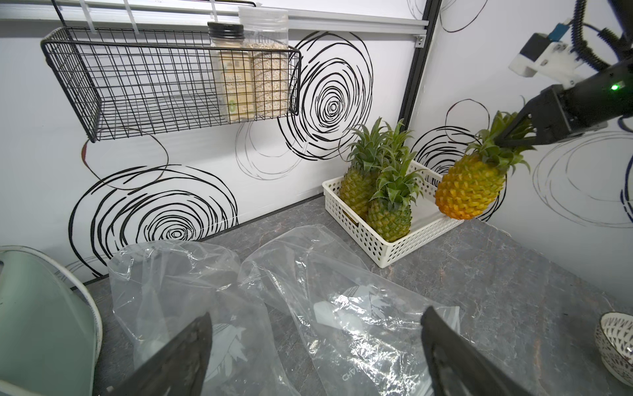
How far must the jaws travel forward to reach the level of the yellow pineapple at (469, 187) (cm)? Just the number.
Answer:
32.4
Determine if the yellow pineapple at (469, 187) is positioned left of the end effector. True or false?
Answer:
false
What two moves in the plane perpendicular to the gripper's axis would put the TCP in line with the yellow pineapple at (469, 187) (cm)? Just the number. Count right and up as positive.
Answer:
[29.5, -8.2]
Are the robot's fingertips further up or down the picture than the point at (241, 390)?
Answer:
up
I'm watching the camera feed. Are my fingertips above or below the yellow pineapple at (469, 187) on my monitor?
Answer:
below
